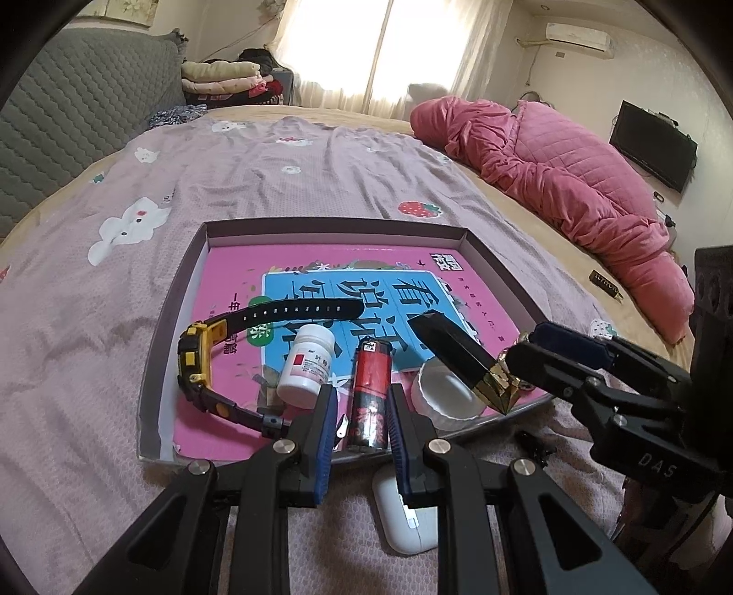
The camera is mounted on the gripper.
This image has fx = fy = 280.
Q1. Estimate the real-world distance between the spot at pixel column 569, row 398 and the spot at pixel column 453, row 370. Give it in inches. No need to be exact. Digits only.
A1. 3

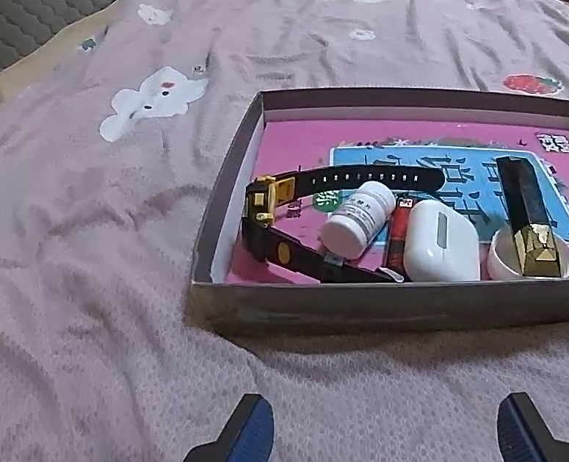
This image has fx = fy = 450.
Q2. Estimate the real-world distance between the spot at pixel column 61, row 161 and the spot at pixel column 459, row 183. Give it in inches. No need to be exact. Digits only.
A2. 14

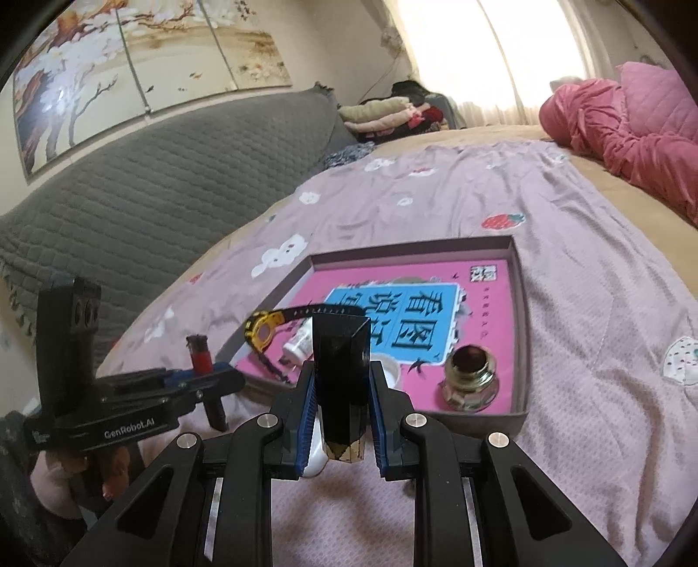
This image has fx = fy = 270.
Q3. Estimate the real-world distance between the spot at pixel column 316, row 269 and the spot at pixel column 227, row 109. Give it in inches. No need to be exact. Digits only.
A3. 42

